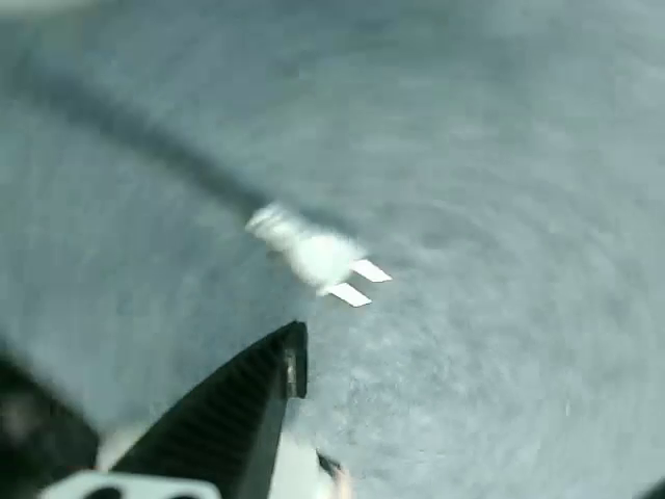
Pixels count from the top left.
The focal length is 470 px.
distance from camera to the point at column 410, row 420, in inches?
About 8.3 in.
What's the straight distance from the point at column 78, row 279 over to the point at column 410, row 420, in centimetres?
I'd say 15.1 cm.
